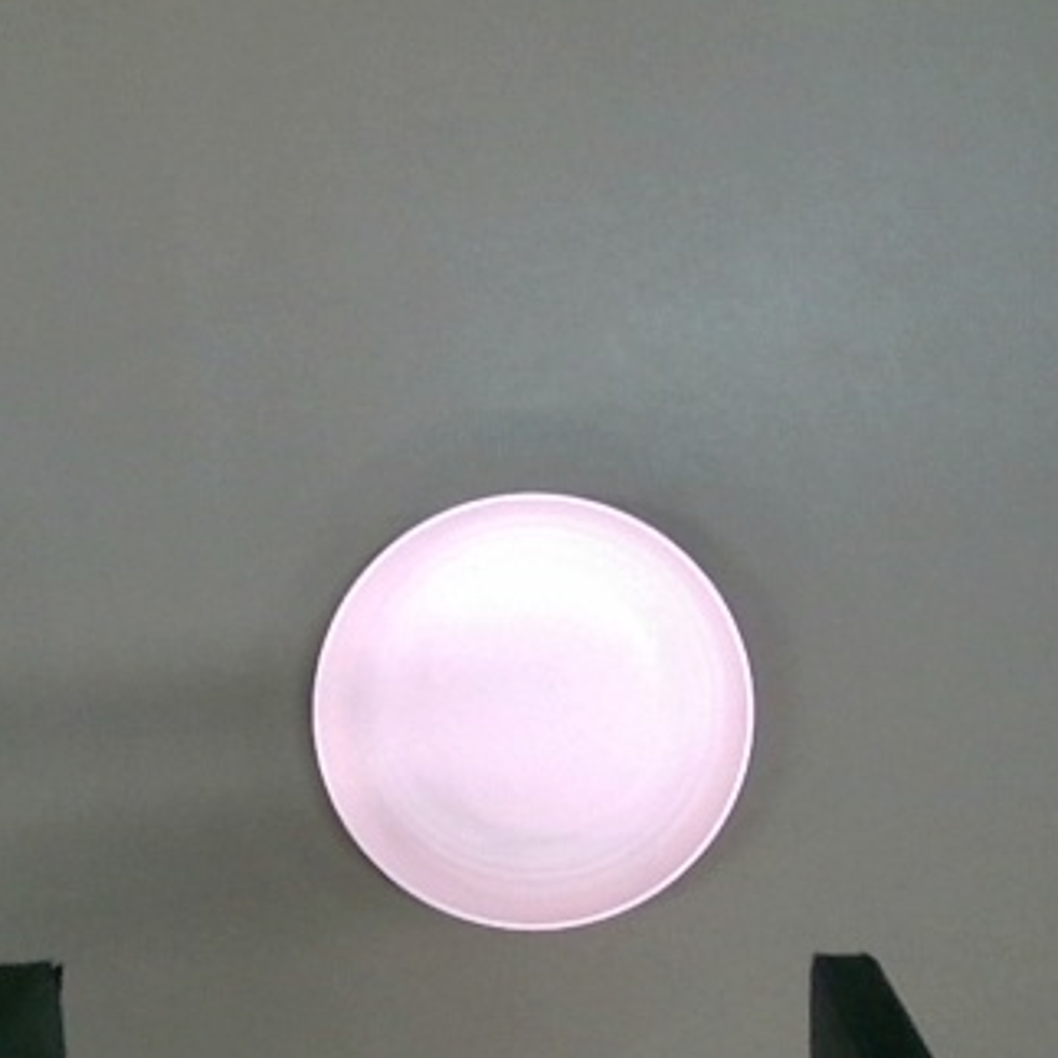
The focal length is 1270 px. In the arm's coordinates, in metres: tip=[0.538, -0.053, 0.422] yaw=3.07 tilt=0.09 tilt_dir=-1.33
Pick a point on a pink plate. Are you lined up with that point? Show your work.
Pink plate: at (532, 709)
Going straight down, the gripper lands at: (516, 624)
Offset right in the image ≈ 0.007 m
Offset up in the image ≈ -0.040 m
Image right, in the arm's axes = (cos(yaw), sin(yaw)) = (cos(3.07), sin(3.07)) = (-0.997, 0.072)
Image up, in the arm's axes = (-sin(yaw), cos(yaw)) = (-0.072, -0.997)
Move = offset right × image right + offset up × image up = 0.007 × (-0.997, 0.072) + (-0.040) × (-0.072, -0.997) = (-0.004, 0.040) m
Goal = tip + move = (0.538, -0.053) + (-0.004, 0.040) = (0.534, -0.013) m
Length of the move = √((-0.004)² + 0.040²) = 0.040 m
Lined up (within 0.02 m)? 0.040 ≥ 0.02, so no
